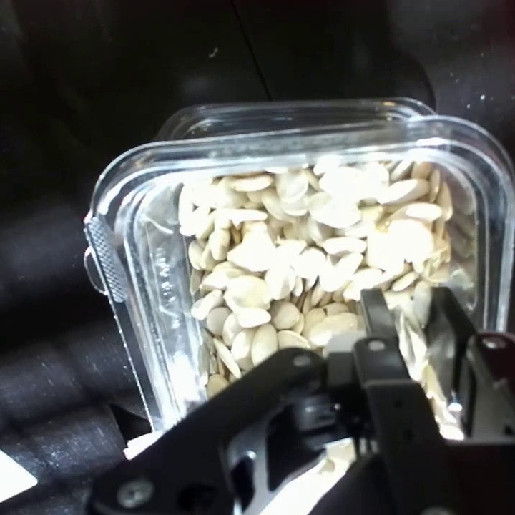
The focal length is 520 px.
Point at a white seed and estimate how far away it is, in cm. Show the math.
Location: (210, 301)
Edges: (193, 315), (221, 291)
Size in pixels = √((221 − 193)² + (315 − 291)²) = 37 px
Real size ≈ 1.6 cm
Distance = focal length × real size ÷ size in pixels = 520 × 1.6 ÷ 37 = 22.5 cm
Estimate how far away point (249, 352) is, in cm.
22.8
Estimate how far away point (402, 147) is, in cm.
16.3
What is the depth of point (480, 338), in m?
0.129
